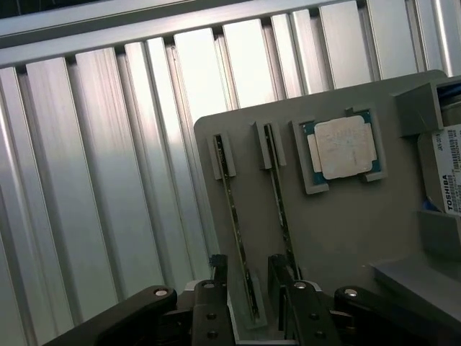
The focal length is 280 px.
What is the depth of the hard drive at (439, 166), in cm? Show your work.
Physical size: about 5.9 cm
Edge pixels: (439, 130), (439, 210)
Apparent size = 210 - 130 = 80 px
Distance from the camera = focal length * physical size / apparent size = 280 * 5.9 / 80 = 20.6 cm
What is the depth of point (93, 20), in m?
0.223
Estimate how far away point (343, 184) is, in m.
0.221
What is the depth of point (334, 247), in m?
0.223
